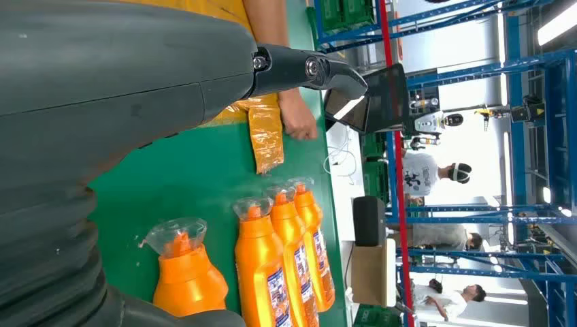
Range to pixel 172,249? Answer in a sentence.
The camera sees pixel 172,249 at a depth of 29.2 cm.
